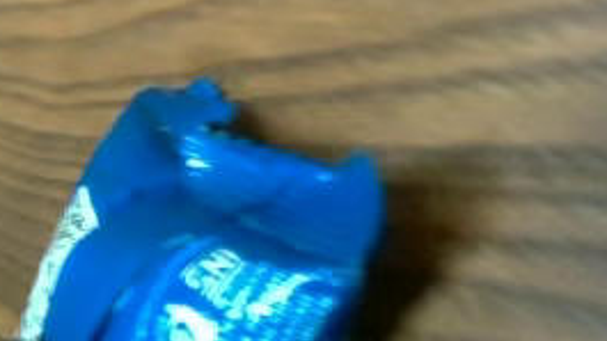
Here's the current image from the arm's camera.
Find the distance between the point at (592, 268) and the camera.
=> ~0.087 m.
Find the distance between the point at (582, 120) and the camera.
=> ~0.088 m.
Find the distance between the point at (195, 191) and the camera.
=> ~0.092 m.
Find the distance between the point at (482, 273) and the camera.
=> ~0.095 m.
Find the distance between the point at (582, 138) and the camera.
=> ~0.088 m.
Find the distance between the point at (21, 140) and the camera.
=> ~0.167 m.
